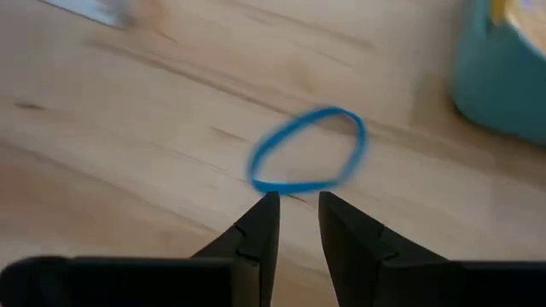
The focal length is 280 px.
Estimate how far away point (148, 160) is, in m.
0.156
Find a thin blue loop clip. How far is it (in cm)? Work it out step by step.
Pixel: (294, 126)
Opposite edges: (252, 183), (365, 127)
Size in the image = sqrt((365 - 252)**2 + (183 - 127)**2) = 126 px
True size ~ 7.5 cm
Depth = focal length * true size / size in the image = 280 * 7.5 / 126 = 16.7 cm
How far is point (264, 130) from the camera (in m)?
0.163
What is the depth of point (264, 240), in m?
0.067
